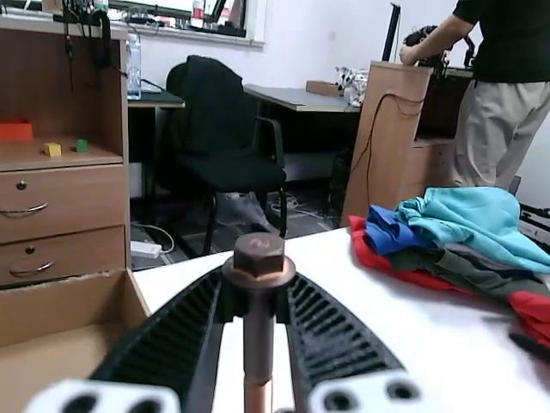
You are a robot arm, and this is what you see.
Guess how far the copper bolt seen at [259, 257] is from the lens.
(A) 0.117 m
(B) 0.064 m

A

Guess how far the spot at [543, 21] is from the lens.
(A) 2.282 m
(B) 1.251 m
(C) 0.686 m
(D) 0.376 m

B

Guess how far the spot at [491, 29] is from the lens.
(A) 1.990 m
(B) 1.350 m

B

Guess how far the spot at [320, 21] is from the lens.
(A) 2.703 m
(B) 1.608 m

A

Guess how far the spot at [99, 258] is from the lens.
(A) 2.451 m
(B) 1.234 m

B

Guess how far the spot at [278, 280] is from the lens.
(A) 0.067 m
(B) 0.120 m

B

